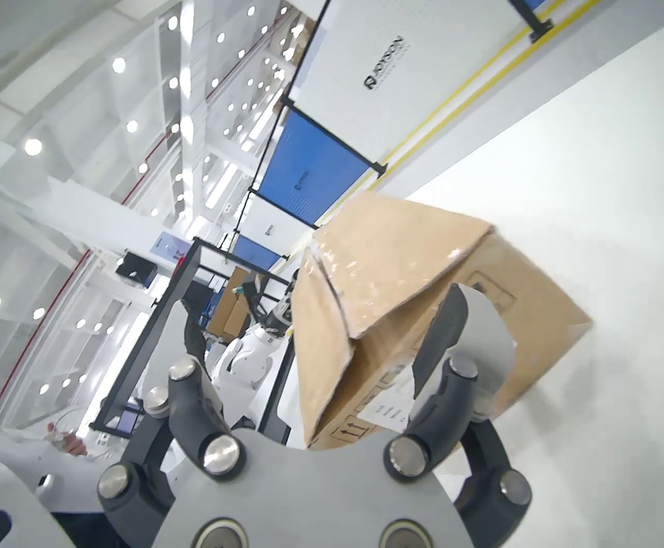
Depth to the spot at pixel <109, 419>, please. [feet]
2.5 ft.

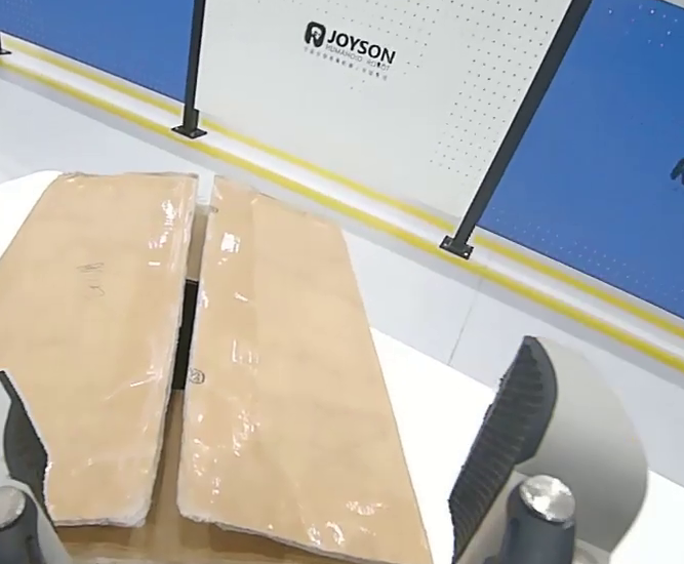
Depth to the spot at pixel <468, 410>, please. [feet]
1.8 ft.

